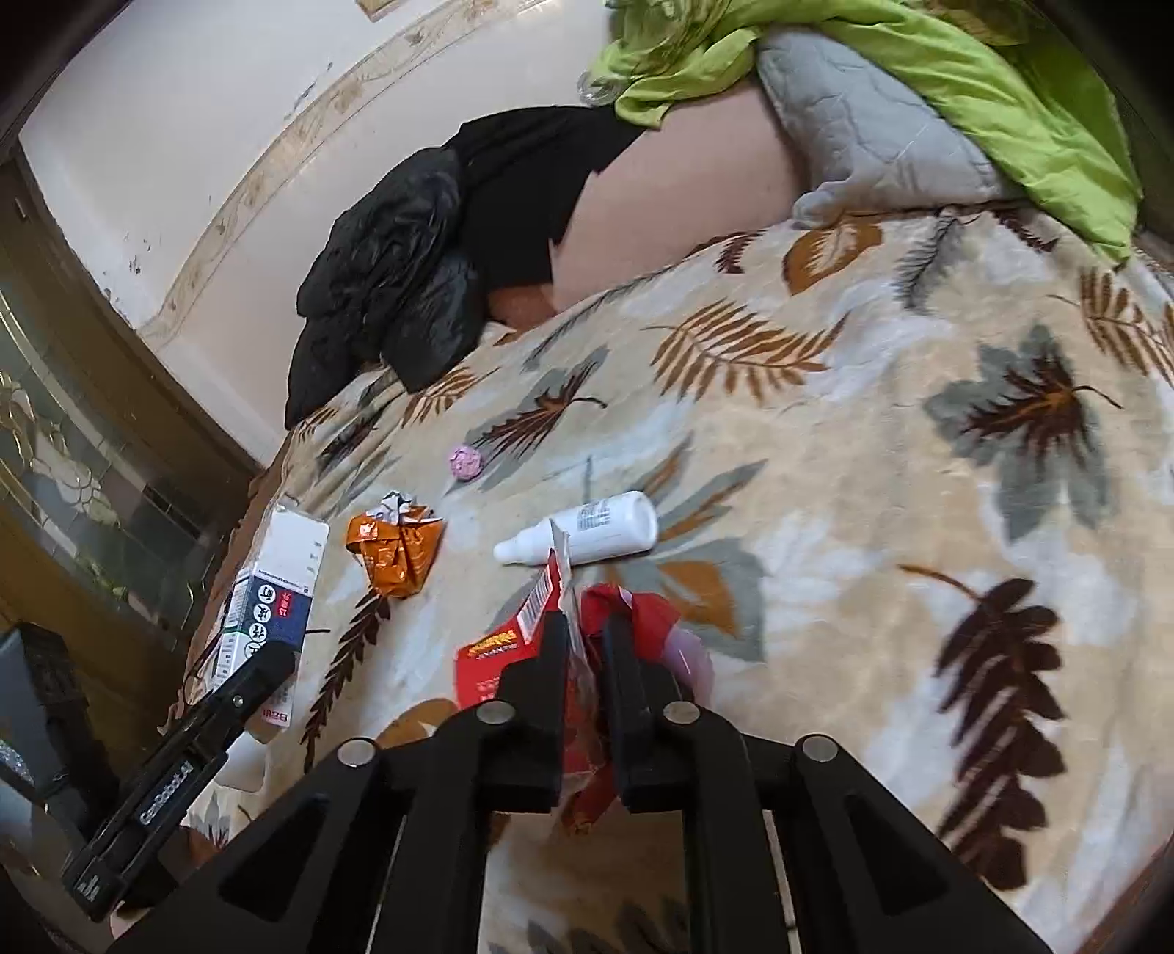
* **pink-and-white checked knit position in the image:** not found
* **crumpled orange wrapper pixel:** column 397, row 551
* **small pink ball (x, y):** column 467, row 463
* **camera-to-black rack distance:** no black rack in view
